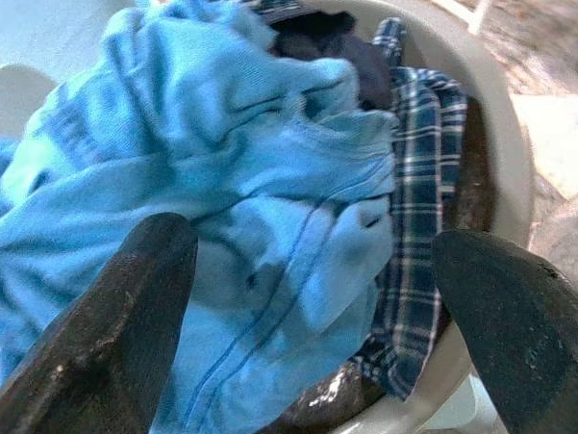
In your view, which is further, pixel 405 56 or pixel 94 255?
pixel 405 56

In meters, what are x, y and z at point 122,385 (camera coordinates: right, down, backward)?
(-0.027, 0.027, -0.062)

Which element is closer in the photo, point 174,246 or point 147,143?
point 174,246

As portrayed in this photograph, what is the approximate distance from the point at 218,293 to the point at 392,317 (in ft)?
0.253

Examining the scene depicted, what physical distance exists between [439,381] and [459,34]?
18.1 centimetres

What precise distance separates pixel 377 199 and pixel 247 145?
0.166 ft

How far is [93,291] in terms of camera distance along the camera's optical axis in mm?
66

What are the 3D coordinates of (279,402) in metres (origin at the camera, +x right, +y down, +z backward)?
(-0.003, 0.065, -0.136)

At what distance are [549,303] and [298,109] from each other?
3.79 inches

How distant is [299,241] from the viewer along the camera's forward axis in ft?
0.416

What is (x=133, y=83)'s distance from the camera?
0.124 metres

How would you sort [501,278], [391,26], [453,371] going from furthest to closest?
1. [391,26]
2. [453,371]
3. [501,278]

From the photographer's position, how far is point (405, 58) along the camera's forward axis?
0.244m

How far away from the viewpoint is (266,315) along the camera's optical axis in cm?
12.9

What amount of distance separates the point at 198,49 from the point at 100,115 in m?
0.039

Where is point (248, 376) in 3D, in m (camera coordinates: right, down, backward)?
(-0.014, 0.054, -0.130)

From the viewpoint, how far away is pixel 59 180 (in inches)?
4.76

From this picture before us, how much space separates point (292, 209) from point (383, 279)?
64 millimetres

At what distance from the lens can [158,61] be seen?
0.413 ft

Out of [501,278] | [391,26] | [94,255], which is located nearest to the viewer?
[501,278]

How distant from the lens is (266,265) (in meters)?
0.128

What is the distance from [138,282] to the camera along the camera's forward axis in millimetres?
68

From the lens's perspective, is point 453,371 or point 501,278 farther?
point 453,371
